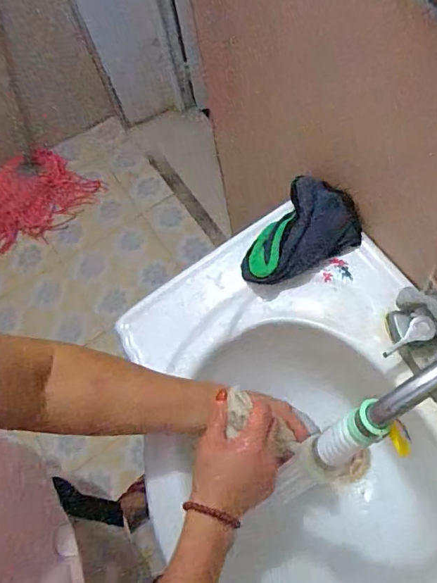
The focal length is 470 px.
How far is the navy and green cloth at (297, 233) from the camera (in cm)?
62.1
